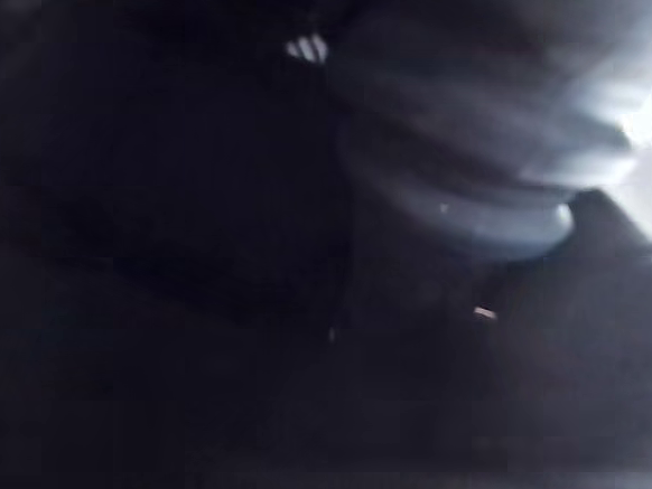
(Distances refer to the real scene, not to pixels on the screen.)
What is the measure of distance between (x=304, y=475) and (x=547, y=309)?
64 mm

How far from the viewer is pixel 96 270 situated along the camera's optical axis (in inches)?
3.34

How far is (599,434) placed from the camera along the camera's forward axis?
6.3 centimetres

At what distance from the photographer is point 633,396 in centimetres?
6.6

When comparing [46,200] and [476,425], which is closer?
[476,425]

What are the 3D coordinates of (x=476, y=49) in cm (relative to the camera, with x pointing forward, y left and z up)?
(6.5, -2.9, 3.7)

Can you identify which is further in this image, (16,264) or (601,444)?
(16,264)

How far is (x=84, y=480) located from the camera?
0.200 ft

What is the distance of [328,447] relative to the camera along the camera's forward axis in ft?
0.211

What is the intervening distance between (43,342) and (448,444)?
84 millimetres

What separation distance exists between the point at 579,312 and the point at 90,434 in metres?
0.104

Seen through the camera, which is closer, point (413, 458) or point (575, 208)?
point (413, 458)

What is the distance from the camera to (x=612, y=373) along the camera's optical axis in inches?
2.75

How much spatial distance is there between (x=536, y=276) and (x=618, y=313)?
0.019 metres

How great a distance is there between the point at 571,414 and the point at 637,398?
14 millimetres

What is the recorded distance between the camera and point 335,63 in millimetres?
74

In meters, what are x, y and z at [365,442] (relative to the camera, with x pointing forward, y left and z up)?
(0.064, -0.008, -0.038)

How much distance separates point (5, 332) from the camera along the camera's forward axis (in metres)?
0.071

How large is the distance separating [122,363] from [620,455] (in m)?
0.101

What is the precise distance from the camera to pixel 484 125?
0.068 meters

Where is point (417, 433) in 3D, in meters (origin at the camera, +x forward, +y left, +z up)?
(0.067, -0.018, -0.038)
